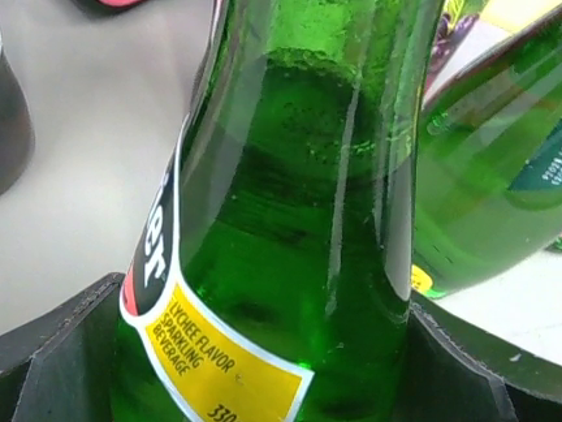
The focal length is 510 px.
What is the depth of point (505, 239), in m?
0.17
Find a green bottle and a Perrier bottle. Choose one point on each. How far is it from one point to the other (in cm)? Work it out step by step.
Green bottle: pixel (532, 133), depth ≈ 14.5 cm
Perrier bottle: pixel (267, 291), depth ≈ 8.2 cm
Difference across the image ≈ 8.7 cm
Depth difference = 14.5 - 8.2 = 6.3 cm
Total distance = sqrt(difference across the image^2 + depth difference^2) = sqrt(8.7^2 + 6.3^2) = 10.7 cm
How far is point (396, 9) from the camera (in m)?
0.06
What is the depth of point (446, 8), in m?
0.24
